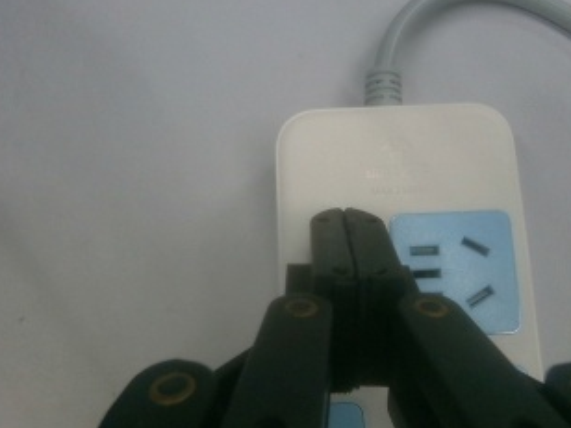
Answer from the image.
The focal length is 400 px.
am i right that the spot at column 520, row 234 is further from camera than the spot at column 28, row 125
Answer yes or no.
no
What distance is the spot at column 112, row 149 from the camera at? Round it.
15 cm from the camera.
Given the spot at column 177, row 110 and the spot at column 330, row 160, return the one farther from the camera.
My answer is the spot at column 177, row 110.
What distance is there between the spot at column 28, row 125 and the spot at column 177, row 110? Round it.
About 6 cm, straight-line.
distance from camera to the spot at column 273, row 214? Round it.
15 cm from the camera.
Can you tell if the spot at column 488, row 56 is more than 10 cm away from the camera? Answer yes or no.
yes
